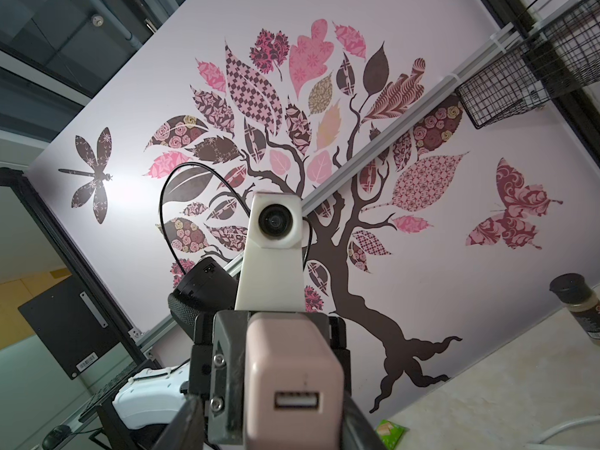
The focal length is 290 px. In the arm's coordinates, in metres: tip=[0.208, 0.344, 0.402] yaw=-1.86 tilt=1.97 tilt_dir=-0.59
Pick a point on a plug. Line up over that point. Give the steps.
Plug: pixel (292, 382)
Spot straight below the gripper: (269, 411)
Offset right in the picture ≈ 0.014 m
Offset up in the picture ≈ -0.018 m, ignoring height (the point only appears above the landing spot because of the viewpoint)
Picture right, in the arm's axes = (cos(yaw), sin(yaw)) = (cos(-1.86), sin(-1.86)) = (-0.285, -0.958)
Picture up, in the arm's axes = (-sin(yaw), cos(yaw)) = (0.958, -0.285)
Move = offset right × picture right + offset up × picture up = 0.014 × (-0.285, -0.958) + (-0.018) × (0.958, -0.285) = (-0.021, -0.008) m
Goal = tip + move = (0.208, 0.344) + (-0.021, -0.008) = (0.187, 0.336) m
Length of the move = √((-0.021)² + (-0.008)²) = 0.022 m
Already lined up (within 0.02 m)? 0.022 ≥ 0.02, so no
